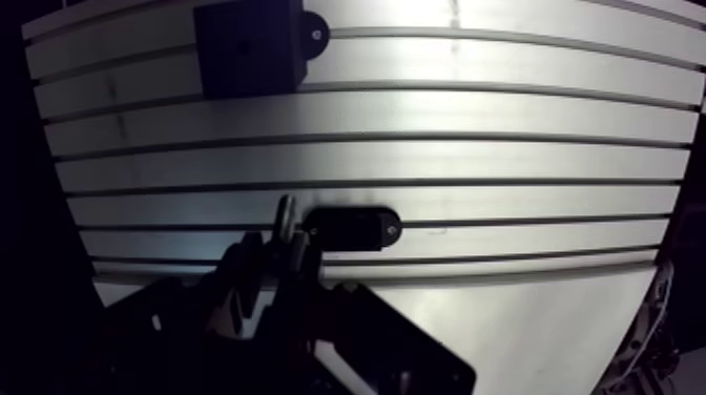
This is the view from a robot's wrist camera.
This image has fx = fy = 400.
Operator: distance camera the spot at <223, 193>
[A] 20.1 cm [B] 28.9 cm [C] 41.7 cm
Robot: [C]
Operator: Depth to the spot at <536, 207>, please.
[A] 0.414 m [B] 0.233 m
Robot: [A]
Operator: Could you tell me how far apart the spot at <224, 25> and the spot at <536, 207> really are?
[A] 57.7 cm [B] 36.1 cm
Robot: [B]
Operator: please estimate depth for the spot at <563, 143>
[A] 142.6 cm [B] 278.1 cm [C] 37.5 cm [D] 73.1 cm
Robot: [C]
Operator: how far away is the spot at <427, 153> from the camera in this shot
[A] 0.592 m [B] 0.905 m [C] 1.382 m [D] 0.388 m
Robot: [D]
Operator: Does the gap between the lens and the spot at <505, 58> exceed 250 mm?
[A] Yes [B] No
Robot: [A]
